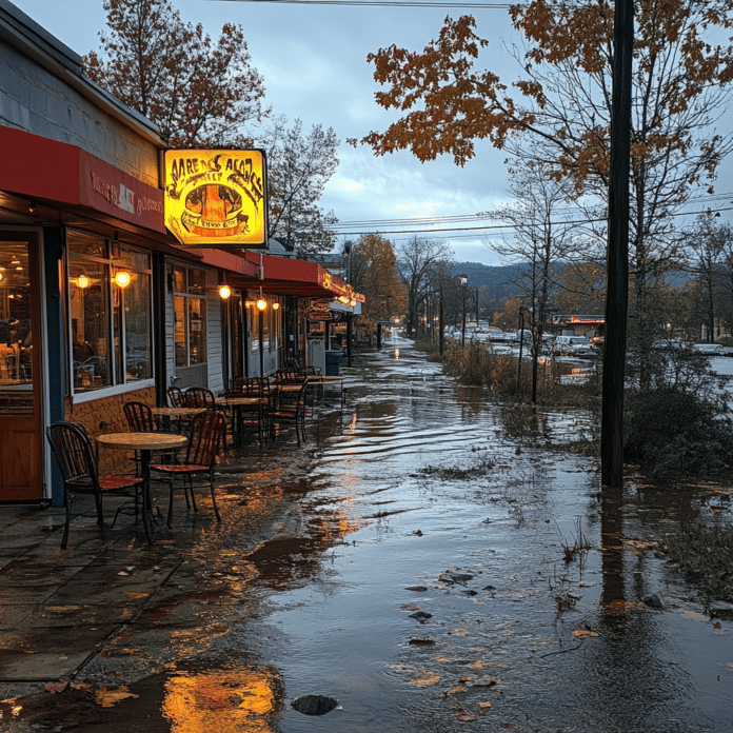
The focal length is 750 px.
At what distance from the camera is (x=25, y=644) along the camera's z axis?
14.8 feet

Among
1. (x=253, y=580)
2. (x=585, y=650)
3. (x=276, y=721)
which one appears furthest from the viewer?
(x=253, y=580)

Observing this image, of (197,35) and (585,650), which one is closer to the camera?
(585,650)

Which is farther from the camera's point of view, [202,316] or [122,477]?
[202,316]

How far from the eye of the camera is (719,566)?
5836 millimetres

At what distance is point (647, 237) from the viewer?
13.0 meters

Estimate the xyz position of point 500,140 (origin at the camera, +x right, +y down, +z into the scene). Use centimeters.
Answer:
(218, -367, 1220)

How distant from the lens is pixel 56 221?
7715 mm

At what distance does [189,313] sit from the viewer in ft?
46.0

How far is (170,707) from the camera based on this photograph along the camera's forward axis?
379 cm

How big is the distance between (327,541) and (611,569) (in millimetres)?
2480

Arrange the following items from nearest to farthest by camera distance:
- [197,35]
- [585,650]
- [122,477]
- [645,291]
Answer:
[585,650] → [122,477] → [645,291] → [197,35]

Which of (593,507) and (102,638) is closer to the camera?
(102,638)

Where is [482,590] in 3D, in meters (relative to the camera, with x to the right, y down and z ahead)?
(0.86, 1.66, 5.58)

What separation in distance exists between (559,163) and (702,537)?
763cm

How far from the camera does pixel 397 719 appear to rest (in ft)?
12.2

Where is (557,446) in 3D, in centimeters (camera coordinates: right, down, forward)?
(315, 131, 1240)

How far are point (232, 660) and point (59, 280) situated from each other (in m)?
5.01

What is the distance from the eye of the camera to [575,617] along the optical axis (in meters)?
5.04

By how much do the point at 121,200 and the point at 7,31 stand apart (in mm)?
1810

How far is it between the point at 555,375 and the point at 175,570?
18.3 meters

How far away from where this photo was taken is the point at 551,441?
42.8 ft

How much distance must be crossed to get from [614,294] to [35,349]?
21.5 ft
